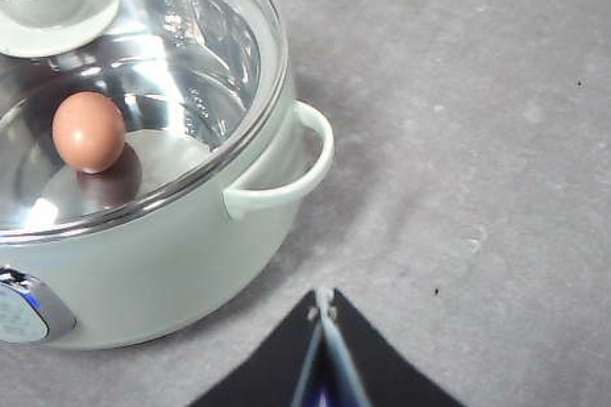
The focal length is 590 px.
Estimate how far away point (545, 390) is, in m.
0.347
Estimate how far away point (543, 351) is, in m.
0.361
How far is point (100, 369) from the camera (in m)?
0.361
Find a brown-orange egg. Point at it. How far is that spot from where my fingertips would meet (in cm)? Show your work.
Where the fingertips would meet: at (323, 305), depth ≈ 13.4 cm
Brown-orange egg: at (87, 131), depth ≈ 35.9 cm
Ahead = object depth − fingertip depth = 35.9 − 13.4 = 22.5 cm
Right of the fingertips ≈ -14.2 cm
Down from the fingertips ≈ -6.2 cm
Straight-line distance = √(ahead² + right² + down²) = √(22.5² + (-14.2)² + (-6.2)²) = 27.3 cm
